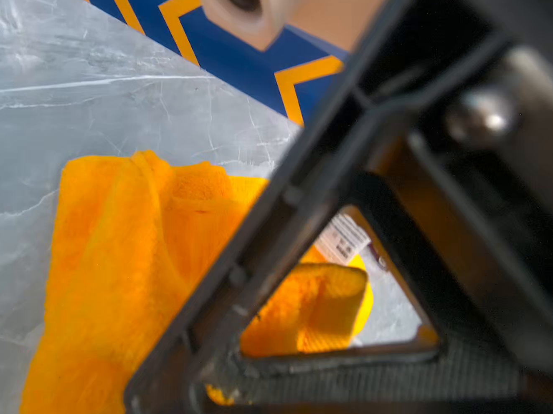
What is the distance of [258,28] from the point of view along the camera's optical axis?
3.49 inches

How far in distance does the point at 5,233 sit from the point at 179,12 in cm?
31.7

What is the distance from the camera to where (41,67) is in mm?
203

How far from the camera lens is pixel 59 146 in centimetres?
17.5

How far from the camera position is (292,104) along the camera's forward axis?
0.388 meters

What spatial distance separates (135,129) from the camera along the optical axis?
21.3 centimetres

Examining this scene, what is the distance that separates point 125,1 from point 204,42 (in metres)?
0.114

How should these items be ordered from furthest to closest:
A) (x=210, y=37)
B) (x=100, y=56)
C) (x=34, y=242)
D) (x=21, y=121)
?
(x=210, y=37) → (x=100, y=56) → (x=21, y=121) → (x=34, y=242)

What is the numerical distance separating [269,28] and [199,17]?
31.8 centimetres

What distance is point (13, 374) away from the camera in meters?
0.110

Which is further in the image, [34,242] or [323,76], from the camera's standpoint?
[323,76]

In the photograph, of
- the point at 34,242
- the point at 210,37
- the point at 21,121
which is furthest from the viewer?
the point at 210,37

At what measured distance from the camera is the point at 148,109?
23.1 cm

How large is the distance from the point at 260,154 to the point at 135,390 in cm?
22.2

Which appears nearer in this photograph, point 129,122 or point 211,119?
point 129,122

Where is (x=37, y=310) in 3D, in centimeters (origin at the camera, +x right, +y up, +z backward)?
(-12.0, -4.9, -12.5)

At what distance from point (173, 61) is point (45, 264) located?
0.742 feet

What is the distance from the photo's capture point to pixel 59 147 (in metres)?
0.175

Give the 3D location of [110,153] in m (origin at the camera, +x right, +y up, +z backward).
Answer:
(-0.123, 0.037, -0.191)

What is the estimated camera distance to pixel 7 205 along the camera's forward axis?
142 millimetres

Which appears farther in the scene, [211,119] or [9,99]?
[211,119]

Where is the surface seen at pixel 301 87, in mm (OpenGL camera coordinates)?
(29, 144, -370)

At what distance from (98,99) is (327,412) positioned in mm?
252
